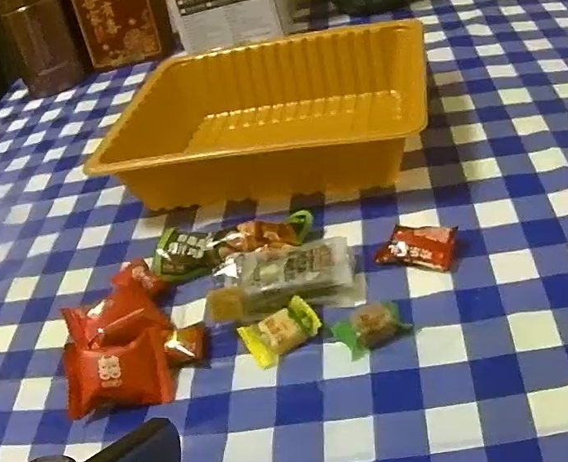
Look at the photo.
What is the true 3D distance from the surface at (x=285, y=247) to the surface at (x=554, y=407)? Use millimetres. Just the number. 209
How far does the surface at (x=554, y=407) lie from the point of view of this shot? Use millimetres. Just the number. 283
Is the surface at (x=155, y=328) less than 200 mm away from where the picture was taken? (Y/N) N
What's the additional depth of the surface at (x=284, y=93) compared with the surface at (x=255, y=308)? Use millimetres. Just the number. 228
